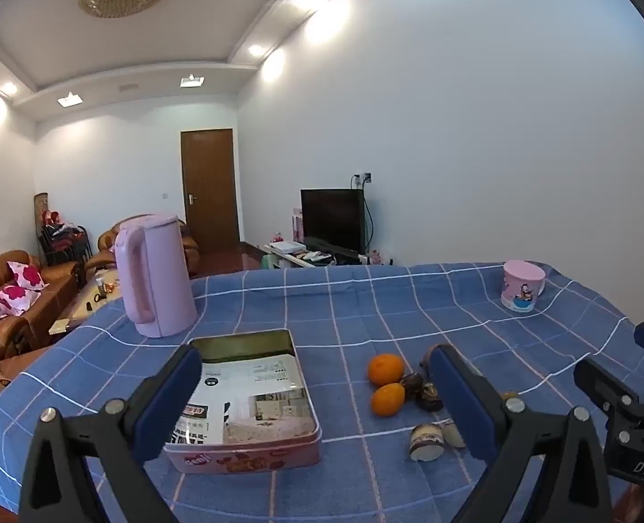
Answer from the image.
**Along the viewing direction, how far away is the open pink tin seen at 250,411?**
About 27.6 cm

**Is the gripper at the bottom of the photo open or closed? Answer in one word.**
Open

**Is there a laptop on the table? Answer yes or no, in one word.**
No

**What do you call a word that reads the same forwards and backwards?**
A palindrome

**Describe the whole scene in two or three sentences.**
A table covered with a blue checked cloth stands in a white-walled living room, with a kettle, a tin, a cup, some orange fruit and a few small items on it. Behind it are brown leather sofas, a television on a low stand and a brown door. Dark gripper jaws reach in from the bottom and right edges of the photo.

